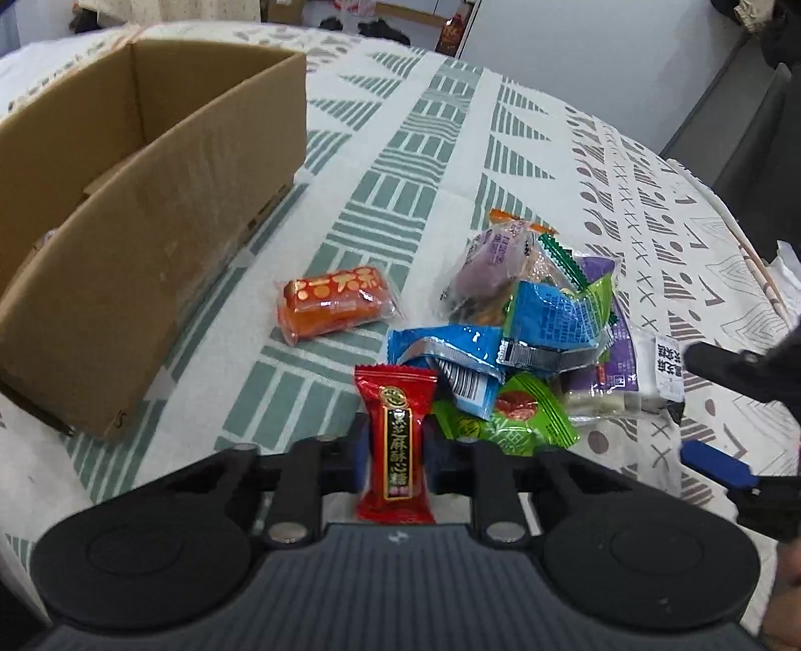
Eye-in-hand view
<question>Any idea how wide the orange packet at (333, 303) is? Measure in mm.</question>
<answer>29 millimeters.</answer>
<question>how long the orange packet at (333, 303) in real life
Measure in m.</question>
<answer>0.061 meters.</answer>
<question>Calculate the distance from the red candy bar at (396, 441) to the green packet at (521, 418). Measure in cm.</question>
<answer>5.8 centimeters.</answer>
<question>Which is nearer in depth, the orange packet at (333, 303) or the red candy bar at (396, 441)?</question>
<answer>The red candy bar.</answer>
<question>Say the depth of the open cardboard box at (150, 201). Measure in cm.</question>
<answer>10.3 centimeters.</answer>
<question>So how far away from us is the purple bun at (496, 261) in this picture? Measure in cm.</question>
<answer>17.8 centimeters.</answer>
